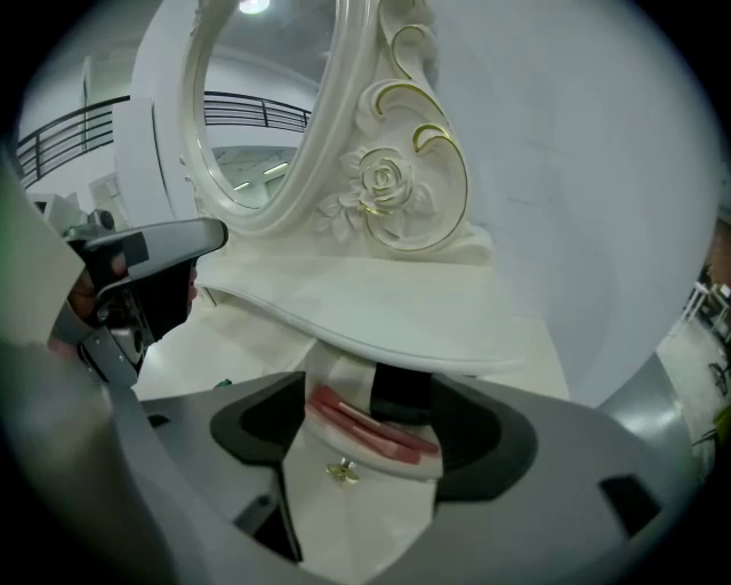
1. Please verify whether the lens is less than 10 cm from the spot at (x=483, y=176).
no
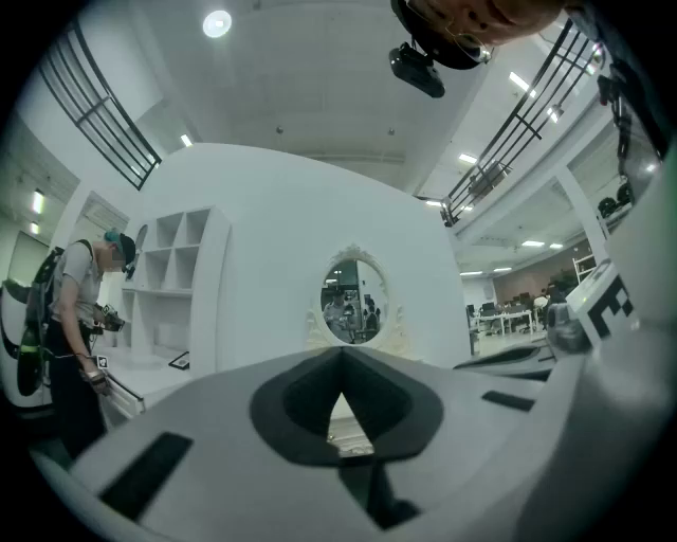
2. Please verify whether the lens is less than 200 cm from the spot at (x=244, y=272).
yes
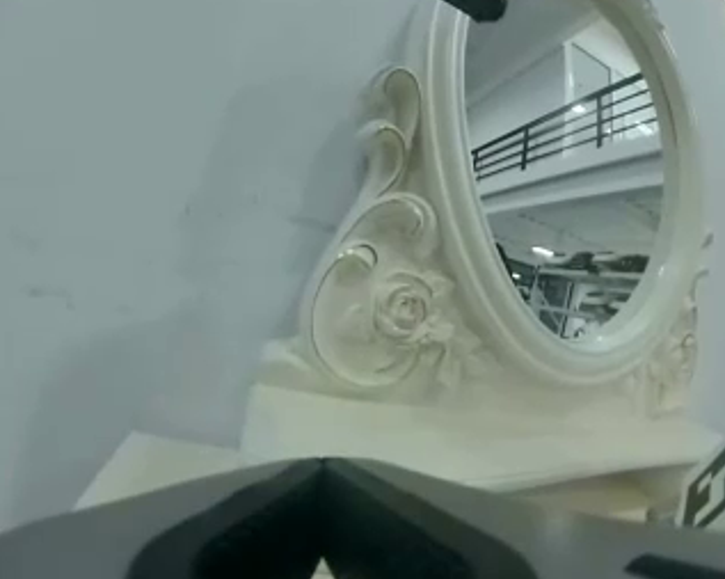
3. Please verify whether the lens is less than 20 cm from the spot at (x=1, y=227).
no
